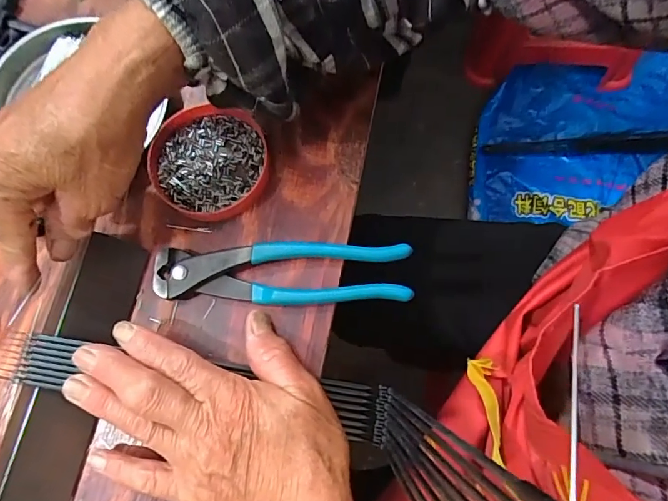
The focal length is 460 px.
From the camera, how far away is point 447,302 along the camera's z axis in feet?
1.43

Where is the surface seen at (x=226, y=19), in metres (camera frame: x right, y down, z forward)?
(-0.047, -0.102, 0.201)

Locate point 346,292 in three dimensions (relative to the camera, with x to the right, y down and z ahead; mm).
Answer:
(8, 26, 290)

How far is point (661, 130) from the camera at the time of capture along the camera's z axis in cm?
105.8

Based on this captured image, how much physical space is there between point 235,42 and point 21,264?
17.0cm

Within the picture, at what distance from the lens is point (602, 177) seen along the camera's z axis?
1.07m

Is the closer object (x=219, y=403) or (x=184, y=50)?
(x=184, y=50)

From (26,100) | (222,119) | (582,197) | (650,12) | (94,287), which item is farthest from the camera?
(582,197)

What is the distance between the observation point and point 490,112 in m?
1.11

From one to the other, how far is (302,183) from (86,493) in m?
0.24

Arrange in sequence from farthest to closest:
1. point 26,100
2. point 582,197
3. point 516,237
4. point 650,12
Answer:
point 582,197 > point 516,237 > point 26,100 > point 650,12

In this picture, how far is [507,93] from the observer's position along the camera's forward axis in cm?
110.4

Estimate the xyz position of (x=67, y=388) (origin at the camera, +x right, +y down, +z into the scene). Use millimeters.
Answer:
(-150, 78, 257)

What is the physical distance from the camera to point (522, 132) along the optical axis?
3.644 feet

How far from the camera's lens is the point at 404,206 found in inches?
42.16

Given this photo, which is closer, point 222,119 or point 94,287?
point 94,287

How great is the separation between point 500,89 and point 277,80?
1.01 m

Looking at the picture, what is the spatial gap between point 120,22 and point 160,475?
238mm

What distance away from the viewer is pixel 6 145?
0.21 meters

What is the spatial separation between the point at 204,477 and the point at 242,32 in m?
0.23

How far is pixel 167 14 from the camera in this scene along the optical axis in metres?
0.21

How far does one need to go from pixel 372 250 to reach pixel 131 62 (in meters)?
0.17

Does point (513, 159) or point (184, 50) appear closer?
point (184, 50)
